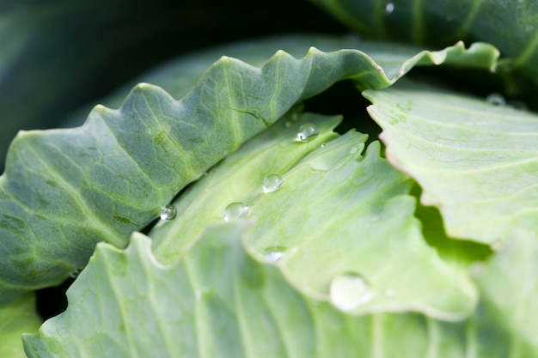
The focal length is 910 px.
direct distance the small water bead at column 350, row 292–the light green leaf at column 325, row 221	0.015 m
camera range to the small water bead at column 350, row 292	0.135 m
